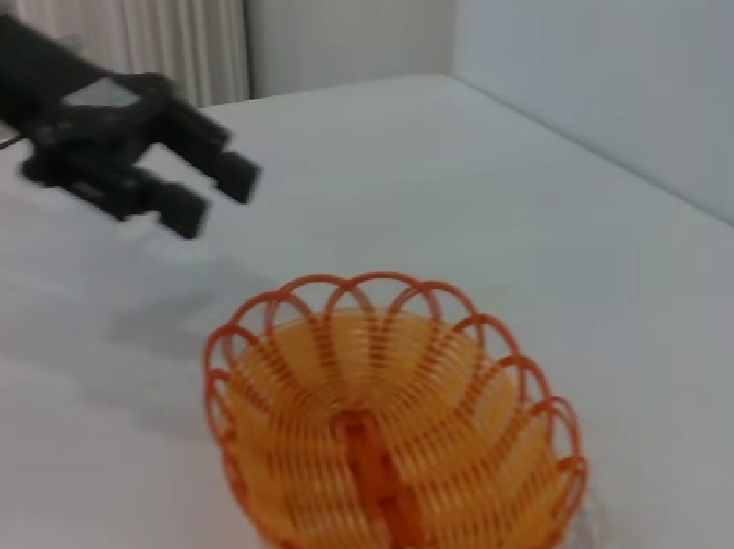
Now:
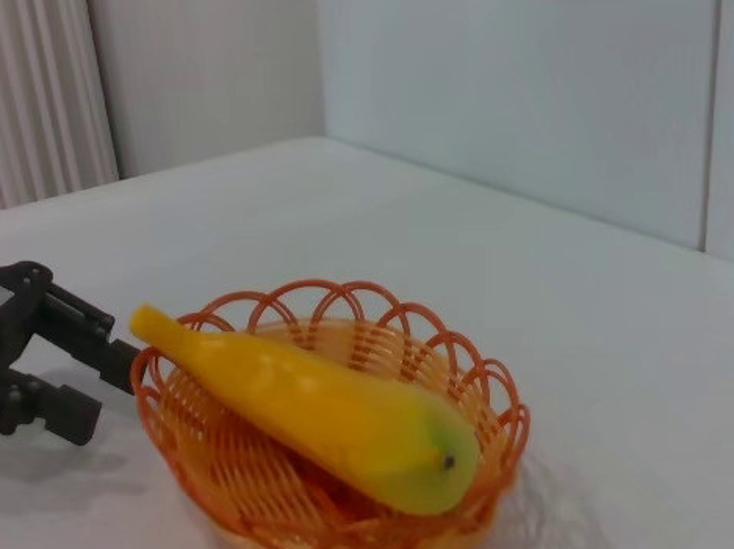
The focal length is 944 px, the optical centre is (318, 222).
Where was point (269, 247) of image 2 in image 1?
[372, 205]
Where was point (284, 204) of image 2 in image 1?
[395, 154]
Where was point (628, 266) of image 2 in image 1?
out of view
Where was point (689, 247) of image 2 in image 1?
out of view
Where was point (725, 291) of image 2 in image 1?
out of view
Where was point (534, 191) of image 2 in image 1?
[658, 174]
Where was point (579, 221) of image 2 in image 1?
[701, 215]
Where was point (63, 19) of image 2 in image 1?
out of view
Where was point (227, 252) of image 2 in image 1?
[330, 204]
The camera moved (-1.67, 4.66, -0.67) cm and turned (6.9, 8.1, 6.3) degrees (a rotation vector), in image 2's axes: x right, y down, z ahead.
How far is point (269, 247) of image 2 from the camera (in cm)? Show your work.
In image 1: (372, 205)
Lens distortion: small
With the camera's turn undone = (372, 205) rotated by (-6.9, -8.1, -6.3) degrees = (242, 321)
Shift in y = 321 - 247 = 74 px
Pixels from centre = 321 - 222 = 99 px
Depth = (focal length * move down - pixels from centre * move ahead) / shift = (944 * 4.66 - 99 * (-0.67)) / 74 = (4399.04 - (-66.33)) / 74 = 4465.37 / 74 = 60.3 cm
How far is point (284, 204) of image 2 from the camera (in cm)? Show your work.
In image 1: (395, 154)
Lens distortion: small
With the camera's turn undone = (395, 154) rotated by (-6.9, -8.1, -6.3) degrees = (260, 267)
Shift in y = 267 - 204 = 63 px
Pixels from centre = 267 - 222 = 45 px
Depth = (focal length * move down - pixels from centre * move ahead) / shift = (944 * 4.66 - 45 * (-0.67)) / 63 = (4399.04 - (-30.15)) / 63 = 4429.19 / 63 = 70.3 cm
